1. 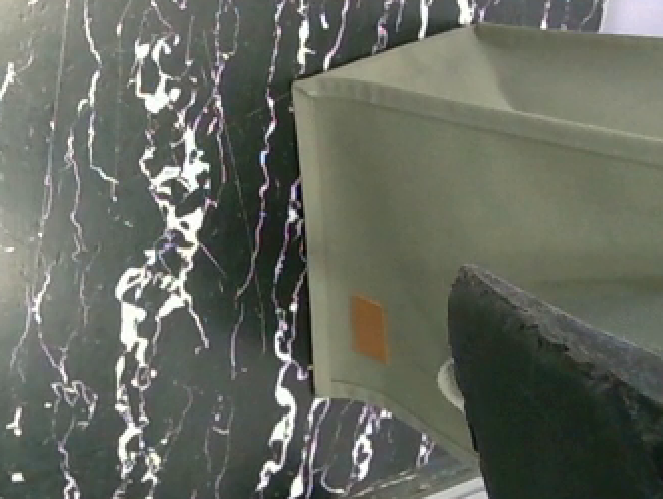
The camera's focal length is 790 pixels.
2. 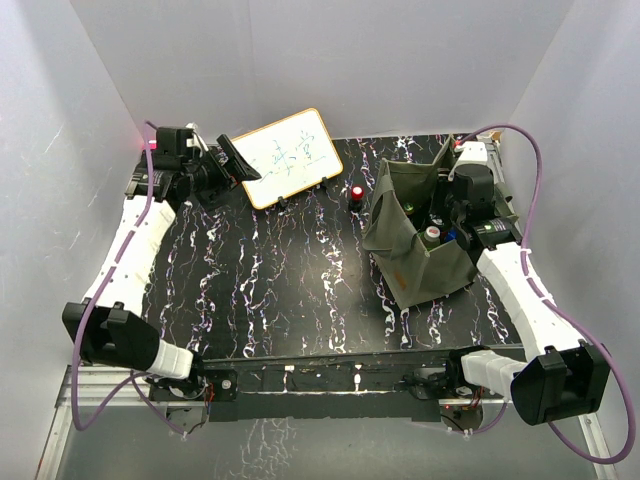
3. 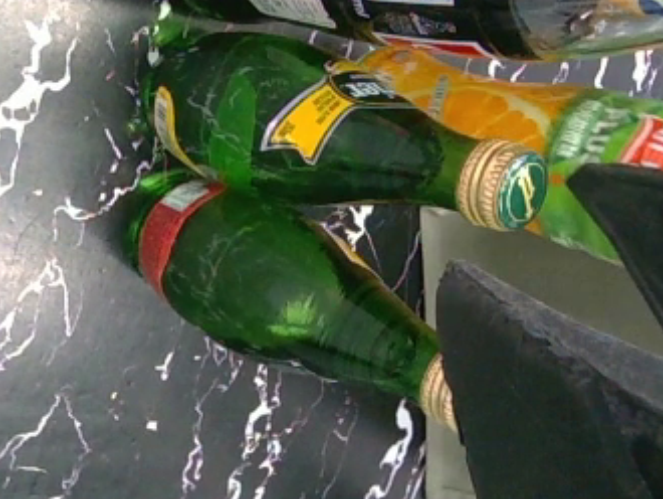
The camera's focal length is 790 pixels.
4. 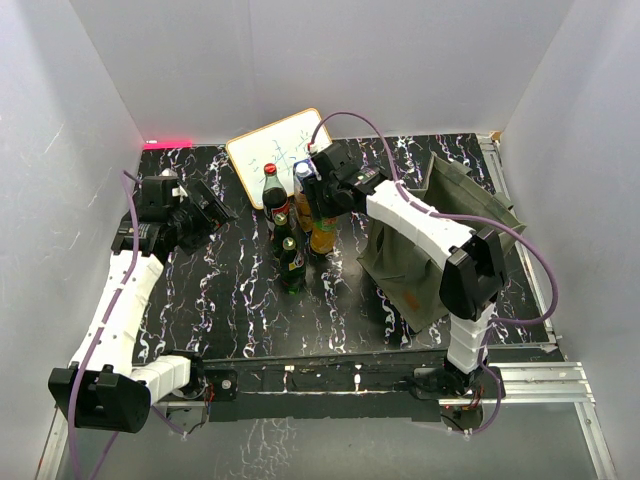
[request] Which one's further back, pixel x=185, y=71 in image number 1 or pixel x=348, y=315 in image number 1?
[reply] Pixel x=348, y=315 in image number 1.
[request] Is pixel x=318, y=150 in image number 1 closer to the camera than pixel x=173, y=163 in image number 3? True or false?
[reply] False.
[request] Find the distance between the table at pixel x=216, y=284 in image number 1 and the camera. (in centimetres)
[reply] ~50.7 centimeters.
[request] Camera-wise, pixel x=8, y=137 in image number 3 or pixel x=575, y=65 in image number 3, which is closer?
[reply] Pixel x=8, y=137 in image number 3.
